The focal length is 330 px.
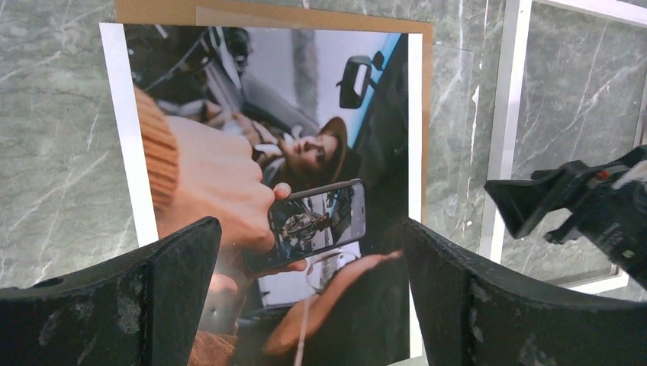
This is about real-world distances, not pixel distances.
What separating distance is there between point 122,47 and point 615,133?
2.233 ft

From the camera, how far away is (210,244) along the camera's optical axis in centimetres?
14.0

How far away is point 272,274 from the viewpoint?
340 millimetres

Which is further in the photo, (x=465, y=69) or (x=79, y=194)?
(x=465, y=69)

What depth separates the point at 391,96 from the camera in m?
0.355

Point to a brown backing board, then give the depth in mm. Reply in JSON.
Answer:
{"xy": [268, 15], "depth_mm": 300}

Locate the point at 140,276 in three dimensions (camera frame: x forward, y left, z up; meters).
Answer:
(0.085, 0.048, -0.024)

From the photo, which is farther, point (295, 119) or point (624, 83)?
point (624, 83)

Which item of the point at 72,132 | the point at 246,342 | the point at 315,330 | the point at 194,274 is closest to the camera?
the point at 194,274

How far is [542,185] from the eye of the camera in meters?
0.317

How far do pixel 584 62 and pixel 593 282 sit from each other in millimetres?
370

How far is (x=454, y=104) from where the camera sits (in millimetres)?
395

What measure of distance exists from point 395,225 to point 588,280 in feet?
1.401

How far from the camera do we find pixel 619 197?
0.285 metres

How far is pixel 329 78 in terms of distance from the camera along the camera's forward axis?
1.073ft

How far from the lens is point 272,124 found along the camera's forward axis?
1.032ft

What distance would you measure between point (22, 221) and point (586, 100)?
26.98 inches

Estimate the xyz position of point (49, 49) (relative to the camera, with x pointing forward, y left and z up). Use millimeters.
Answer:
(248, 208, 103)
